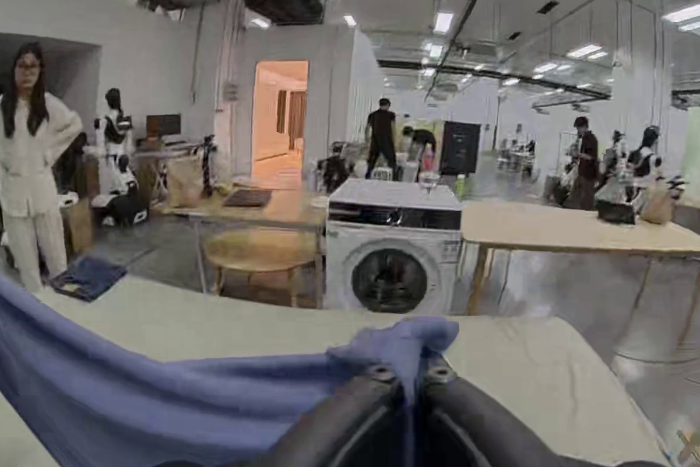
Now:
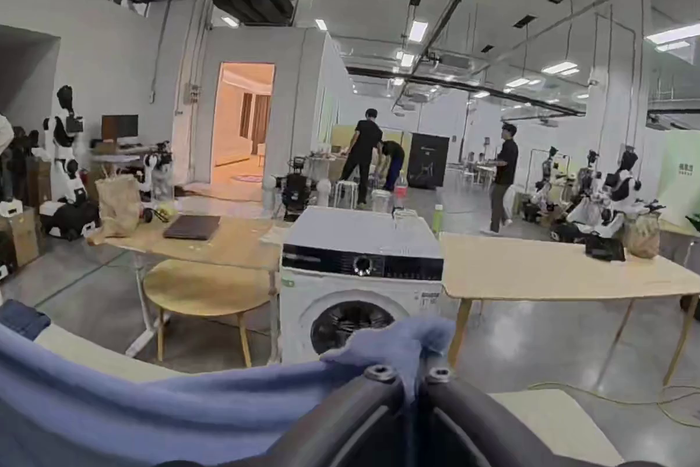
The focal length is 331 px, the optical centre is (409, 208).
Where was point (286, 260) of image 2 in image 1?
[331, 215]
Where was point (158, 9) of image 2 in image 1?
[193, 14]
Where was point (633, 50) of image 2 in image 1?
[654, 30]
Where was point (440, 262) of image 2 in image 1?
[459, 213]
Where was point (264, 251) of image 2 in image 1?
[312, 213]
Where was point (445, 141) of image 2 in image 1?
[477, 128]
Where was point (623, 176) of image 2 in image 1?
[645, 153]
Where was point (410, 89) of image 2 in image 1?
[441, 79]
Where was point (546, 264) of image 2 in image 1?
[558, 226]
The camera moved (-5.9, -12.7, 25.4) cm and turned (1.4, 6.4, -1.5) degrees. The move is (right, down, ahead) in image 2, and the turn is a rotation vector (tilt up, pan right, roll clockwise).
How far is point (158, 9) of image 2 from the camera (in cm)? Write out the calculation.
Same point in image 1: (193, 14)
Lens distortion: too large to triangulate
Depth by eye ~ 401.5 cm
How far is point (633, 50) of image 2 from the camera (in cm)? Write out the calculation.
Same point in image 1: (654, 30)
Lens distortion: too large to triangulate
Depth by eye ~ 508.2 cm
